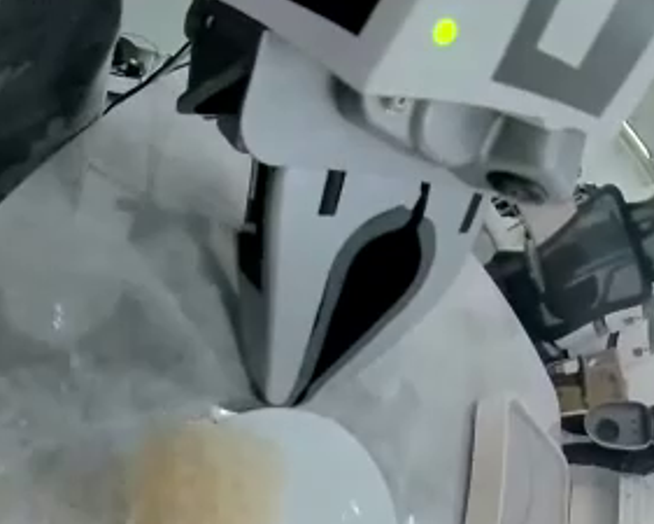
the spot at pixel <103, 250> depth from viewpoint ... 14cm
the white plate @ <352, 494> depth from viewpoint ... 17cm
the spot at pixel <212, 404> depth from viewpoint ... 14cm
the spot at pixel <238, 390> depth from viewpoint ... 15cm
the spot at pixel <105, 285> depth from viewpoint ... 13cm
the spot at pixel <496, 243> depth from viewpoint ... 186cm
